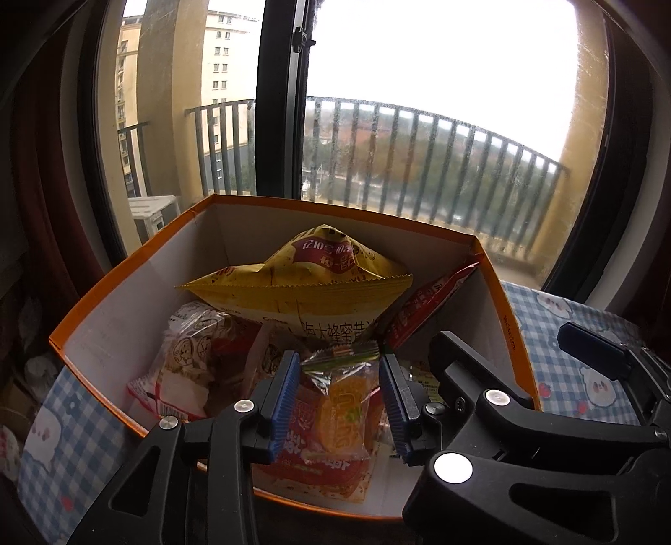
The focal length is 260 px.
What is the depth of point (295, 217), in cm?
25.5
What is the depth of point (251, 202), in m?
0.25
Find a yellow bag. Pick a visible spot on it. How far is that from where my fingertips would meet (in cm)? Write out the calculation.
Where the fingertips would meet: pixel (337, 359), depth ~ 13.1 cm
Yellow bag: pixel (327, 286), depth ~ 14.9 cm
Ahead = object depth - fingertip depth = 14.9 - 13.1 = 1.8 cm
Right of the fingertips ~ -0.6 cm
Down from the fingertips ~ -3.8 cm
Distance = sqrt(ahead**2 + right**2 + down**2) = sqrt(1.8**2 + (-0.6)**2 + (-3.8)**2) = 4.2 cm
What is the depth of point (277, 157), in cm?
46.2
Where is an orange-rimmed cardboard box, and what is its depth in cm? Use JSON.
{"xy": [255, 229], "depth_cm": 27.2}
